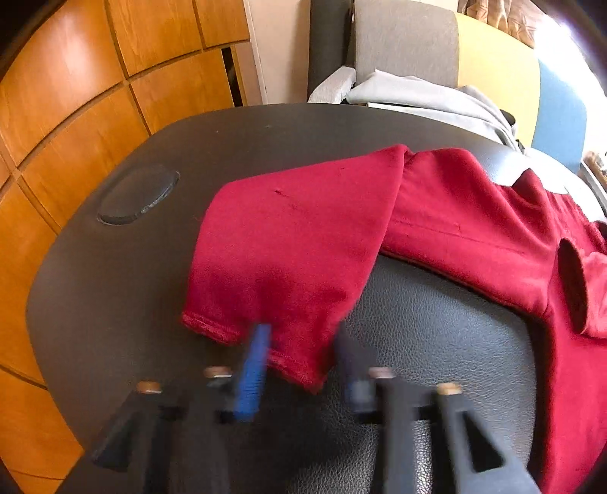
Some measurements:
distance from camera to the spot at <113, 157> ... 0.418 m
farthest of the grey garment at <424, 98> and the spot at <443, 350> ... The grey garment at <424, 98>
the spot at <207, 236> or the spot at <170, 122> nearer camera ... The spot at <207, 236>
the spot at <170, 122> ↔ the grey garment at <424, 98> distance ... 0.747 m
